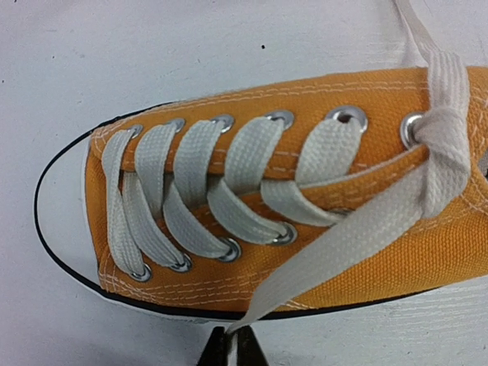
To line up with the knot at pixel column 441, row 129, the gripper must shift right.
